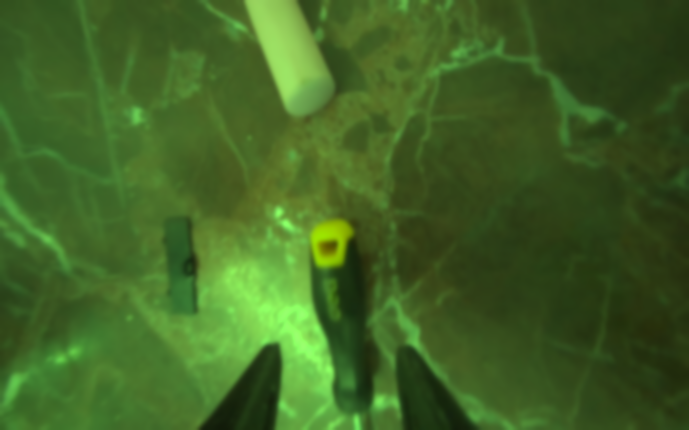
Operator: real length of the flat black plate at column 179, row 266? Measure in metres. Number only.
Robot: 0.058
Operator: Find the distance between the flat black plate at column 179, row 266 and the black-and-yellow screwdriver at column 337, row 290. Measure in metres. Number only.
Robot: 0.107
